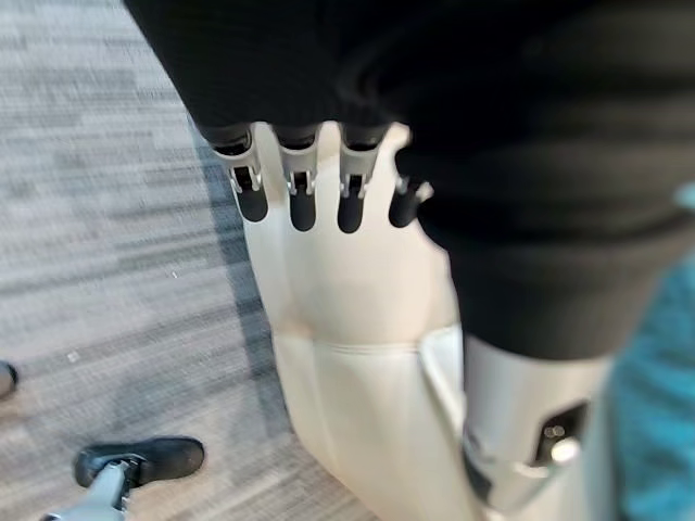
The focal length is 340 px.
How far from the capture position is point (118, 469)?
0.45 meters

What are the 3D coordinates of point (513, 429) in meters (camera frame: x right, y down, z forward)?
(0.030, 0.028, 0.064)

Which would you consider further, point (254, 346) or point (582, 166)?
point (254, 346)

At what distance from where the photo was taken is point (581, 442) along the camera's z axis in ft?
0.21

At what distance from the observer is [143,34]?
0.06 m

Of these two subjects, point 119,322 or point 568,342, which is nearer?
point 568,342

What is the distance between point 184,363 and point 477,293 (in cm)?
61.1

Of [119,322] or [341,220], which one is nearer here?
[341,220]

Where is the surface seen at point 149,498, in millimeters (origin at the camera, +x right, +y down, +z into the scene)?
(-326, 347, 539)

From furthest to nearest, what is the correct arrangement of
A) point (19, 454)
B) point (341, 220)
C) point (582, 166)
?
point (19, 454) → point (341, 220) → point (582, 166)

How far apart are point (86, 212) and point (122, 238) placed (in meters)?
0.06

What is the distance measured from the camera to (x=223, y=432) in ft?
1.94

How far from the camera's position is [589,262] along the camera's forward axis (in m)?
0.05

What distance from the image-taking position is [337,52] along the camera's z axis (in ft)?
0.20

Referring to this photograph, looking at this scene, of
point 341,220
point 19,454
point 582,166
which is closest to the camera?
point 582,166

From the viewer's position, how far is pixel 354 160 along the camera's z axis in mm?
142

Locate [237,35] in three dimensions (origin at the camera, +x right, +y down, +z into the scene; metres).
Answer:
(-0.021, -0.044, 0.061)

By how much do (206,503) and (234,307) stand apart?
0.33 meters

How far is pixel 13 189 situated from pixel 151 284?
0.733ft

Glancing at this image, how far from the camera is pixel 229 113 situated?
84 millimetres

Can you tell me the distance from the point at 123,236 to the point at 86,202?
69 mm

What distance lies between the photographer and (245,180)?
0.16 m

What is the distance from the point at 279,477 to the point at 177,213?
1.662 feet
